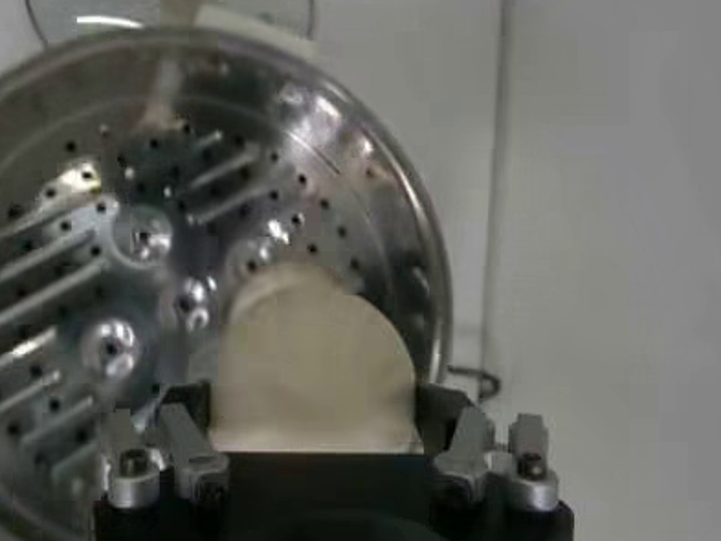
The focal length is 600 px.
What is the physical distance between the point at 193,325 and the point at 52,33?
345mm

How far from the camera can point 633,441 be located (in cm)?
42.5

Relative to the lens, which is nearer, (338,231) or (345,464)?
(345,464)

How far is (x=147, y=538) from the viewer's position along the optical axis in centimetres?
12.9

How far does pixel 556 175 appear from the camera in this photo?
0.573 meters

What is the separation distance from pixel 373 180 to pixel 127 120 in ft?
0.547

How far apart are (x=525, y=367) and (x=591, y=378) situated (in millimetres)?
83

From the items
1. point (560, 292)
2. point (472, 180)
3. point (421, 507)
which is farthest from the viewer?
point (472, 180)

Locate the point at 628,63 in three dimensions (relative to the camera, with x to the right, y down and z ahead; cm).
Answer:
(21.5, -16.9, 51.3)

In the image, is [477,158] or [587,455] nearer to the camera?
[587,455]

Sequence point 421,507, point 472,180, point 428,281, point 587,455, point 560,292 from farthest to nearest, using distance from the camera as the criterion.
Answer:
point 472,180
point 560,292
point 587,455
point 428,281
point 421,507

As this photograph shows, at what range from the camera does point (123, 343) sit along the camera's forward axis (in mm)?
352

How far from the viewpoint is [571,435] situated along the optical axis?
0.479 m

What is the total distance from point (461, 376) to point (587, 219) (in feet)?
0.600

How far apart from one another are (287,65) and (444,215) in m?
0.305

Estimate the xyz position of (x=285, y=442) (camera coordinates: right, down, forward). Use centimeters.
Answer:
(-2.8, 6.2, 21.5)

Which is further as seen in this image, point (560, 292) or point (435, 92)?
point (435, 92)

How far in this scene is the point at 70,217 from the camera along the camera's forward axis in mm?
355

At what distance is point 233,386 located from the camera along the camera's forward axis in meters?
0.220

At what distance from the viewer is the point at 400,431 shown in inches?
8.78

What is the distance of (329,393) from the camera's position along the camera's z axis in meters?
0.219

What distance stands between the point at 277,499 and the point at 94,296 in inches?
9.97

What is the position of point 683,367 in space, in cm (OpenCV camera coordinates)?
(20.0, 6.0, 40.5)
